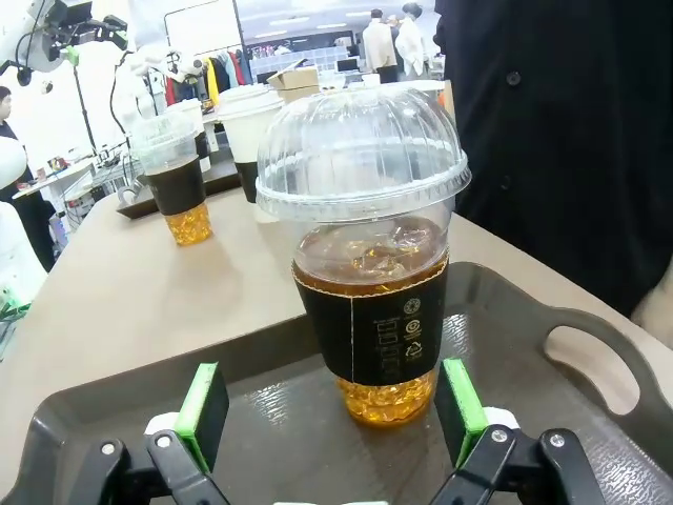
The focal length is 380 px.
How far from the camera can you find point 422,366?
0.599 ft

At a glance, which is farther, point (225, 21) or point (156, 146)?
point (225, 21)

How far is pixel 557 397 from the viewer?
8.02 inches

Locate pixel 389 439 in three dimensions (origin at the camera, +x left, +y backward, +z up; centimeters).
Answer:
(-3.0, -20.4, -10.3)

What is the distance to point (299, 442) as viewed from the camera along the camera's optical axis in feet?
0.691

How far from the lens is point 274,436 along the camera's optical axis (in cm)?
21.6

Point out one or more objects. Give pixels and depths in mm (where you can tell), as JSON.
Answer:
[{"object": "clear dome-lidded cup", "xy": [369, 305]}, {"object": "dark paper sleeve", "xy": [373, 331], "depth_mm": 162}]

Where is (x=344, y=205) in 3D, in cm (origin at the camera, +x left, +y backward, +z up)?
(-0.2, -13.2, 2.0)

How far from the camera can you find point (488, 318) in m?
0.280

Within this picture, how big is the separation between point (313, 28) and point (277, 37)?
0.570 metres

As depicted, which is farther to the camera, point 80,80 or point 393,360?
point 80,80

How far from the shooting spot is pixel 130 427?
0.227m

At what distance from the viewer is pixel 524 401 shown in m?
0.208

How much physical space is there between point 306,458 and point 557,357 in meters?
0.178

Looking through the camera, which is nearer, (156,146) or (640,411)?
(640,411)

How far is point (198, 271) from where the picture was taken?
42.5cm

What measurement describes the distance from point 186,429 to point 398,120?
0.401 ft

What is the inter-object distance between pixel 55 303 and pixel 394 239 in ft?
1.610
